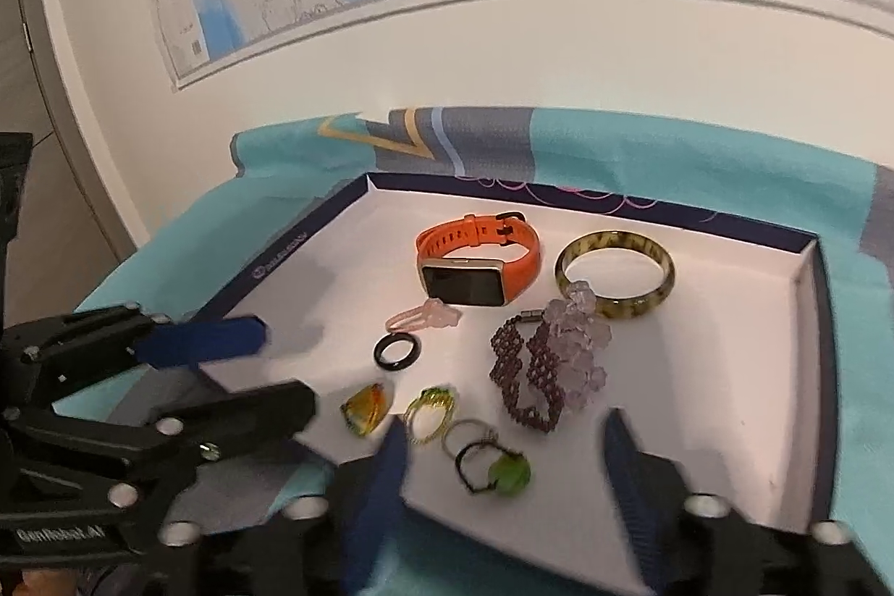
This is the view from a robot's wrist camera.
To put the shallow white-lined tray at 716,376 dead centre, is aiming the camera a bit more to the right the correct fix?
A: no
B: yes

B: yes

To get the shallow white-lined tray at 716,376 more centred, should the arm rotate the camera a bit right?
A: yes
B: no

A: yes

